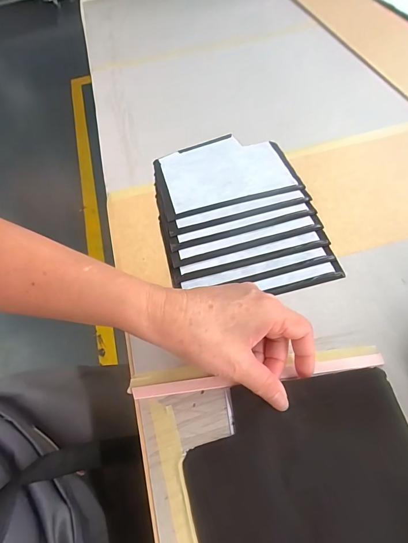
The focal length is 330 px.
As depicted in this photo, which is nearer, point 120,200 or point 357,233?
point 357,233

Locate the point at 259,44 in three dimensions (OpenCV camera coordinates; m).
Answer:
(0.102, -0.421, 0.617)

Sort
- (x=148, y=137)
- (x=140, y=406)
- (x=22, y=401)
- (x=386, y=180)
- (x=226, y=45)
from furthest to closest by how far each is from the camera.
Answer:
(x=148, y=137)
(x=226, y=45)
(x=386, y=180)
(x=22, y=401)
(x=140, y=406)

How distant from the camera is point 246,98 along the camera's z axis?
0.714 metres

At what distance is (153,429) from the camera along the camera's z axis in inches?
10.82

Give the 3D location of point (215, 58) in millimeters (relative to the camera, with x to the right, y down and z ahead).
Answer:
(23, -411, 643)

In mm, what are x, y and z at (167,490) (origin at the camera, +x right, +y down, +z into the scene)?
(-27, 164, 249)

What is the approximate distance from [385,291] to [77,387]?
357 millimetres

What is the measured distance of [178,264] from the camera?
1.184ft

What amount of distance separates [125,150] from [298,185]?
0.515m

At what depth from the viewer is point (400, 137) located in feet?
1.421

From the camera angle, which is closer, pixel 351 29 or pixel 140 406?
pixel 140 406

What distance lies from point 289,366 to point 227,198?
207 mm

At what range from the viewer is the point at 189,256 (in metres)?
0.366

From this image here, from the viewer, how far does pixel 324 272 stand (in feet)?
1.120

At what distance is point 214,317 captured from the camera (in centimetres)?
23.4

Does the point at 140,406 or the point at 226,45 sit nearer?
the point at 140,406

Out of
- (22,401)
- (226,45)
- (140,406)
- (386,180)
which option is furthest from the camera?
(226,45)

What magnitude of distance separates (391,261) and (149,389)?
0.882 feet

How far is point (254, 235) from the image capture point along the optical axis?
1.220 ft

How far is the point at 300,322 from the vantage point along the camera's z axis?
10.05 inches

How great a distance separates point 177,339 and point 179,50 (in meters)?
0.620

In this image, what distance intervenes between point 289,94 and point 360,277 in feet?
1.736
